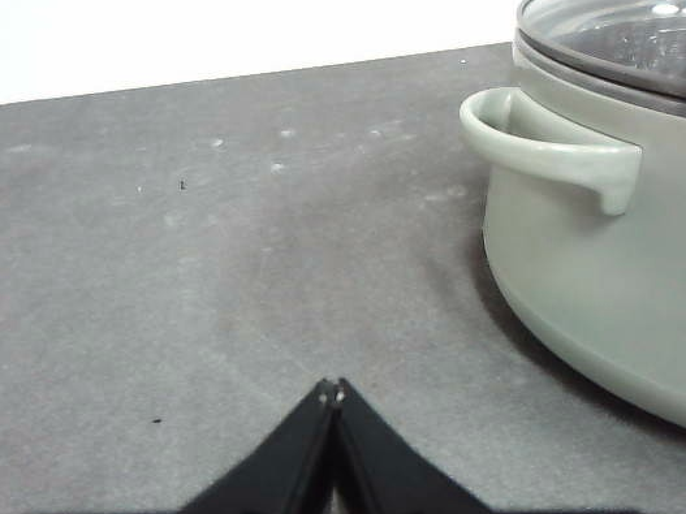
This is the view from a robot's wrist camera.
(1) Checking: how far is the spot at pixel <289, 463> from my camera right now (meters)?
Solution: From the viewpoint of this photo, the spot at pixel <289, 463> is 0.090 m away.
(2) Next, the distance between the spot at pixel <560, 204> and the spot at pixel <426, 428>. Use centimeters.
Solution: Going straight from the spot at pixel <560, 204> to the spot at pixel <426, 428> covers 10.9 cm.
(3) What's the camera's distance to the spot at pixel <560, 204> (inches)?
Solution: Along the camera's viewing axis, the spot at pixel <560, 204> is 8.9 in out.
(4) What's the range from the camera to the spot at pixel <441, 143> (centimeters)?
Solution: The distance between the lens and the spot at pixel <441, 143> is 51.0 cm.
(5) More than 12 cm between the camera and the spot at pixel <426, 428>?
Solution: yep
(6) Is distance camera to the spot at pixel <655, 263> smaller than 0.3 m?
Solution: yep
